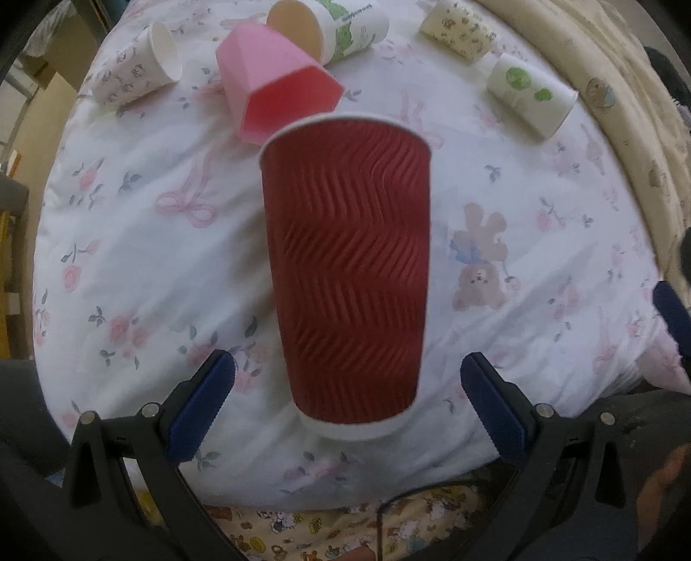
Prompt: Would nudging the pink faceted cup at 276,82 rightward in the camera's view give it more room from the green-tree cup at 531,95?
Response: no

Prompt: Printed on a clear overhead transparency and flipped over, which side of the pink faceted cup at 276,82 would the green-tree cup at 531,95 show up on, right or left?
Response: left

Prompt: If the robot must leave behind whichever item appears nearer the top of the photo, which of the pink faceted cup at 276,82 or the tall red ribbed paper cup at 349,276 does it take?
Response: the tall red ribbed paper cup

Prompt: Suppose a haze effect is added that grows stronger toward the bottom of the picture; which of the pink faceted cup at 276,82 or the tall red ribbed paper cup at 349,276 looks hazier?
Response: the tall red ribbed paper cup

Prompt: Subtracting the camera distance of the green-tree cup at 531,95 from that of the tall red ribbed paper cup at 349,276, is the result positive or negative?
Response: negative

Prompt: To get the green-tree cup at 531,95 sharp after focusing on the tall red ribbed paper cup at 349,276, would the focus have to move farther out?
Response: yes

